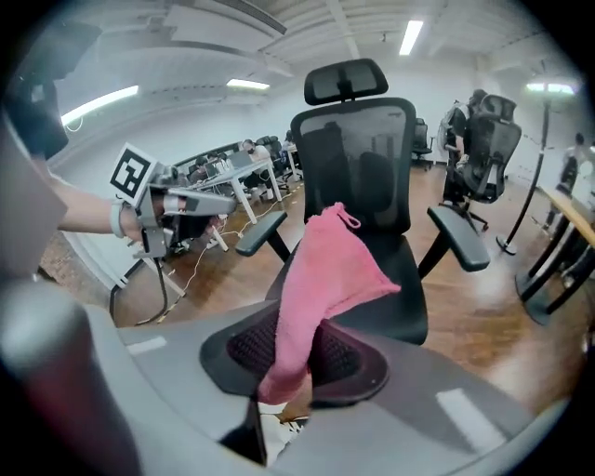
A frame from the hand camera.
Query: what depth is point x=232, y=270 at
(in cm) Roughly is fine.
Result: About 134 cm
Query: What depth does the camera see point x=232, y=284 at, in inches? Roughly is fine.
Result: About 47 in
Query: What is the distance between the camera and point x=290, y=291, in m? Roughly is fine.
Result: About 0.09 m
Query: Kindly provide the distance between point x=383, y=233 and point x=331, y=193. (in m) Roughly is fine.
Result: About 0.28 m
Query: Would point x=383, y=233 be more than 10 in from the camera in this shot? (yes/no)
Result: Yes
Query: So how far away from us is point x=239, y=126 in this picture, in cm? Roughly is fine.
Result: About 342 cm
